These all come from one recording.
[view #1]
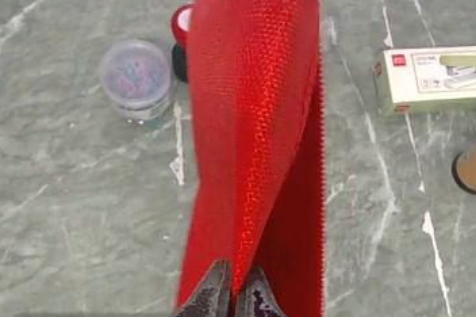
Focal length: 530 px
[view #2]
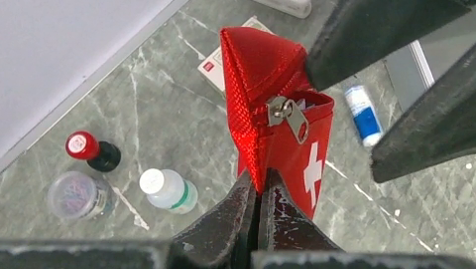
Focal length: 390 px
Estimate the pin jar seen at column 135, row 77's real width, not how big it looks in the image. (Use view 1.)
approx. 61 mm
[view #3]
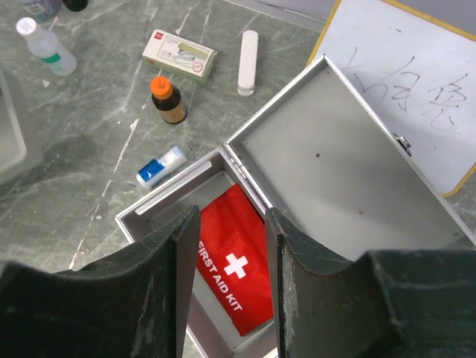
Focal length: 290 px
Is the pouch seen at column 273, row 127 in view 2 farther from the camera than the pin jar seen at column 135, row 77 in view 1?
no
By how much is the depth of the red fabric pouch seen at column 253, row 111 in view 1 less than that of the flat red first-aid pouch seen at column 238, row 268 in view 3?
294 mm
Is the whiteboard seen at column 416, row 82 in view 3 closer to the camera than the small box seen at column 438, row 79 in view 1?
yes
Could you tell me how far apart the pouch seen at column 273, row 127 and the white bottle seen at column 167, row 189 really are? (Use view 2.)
approx. 348 mm
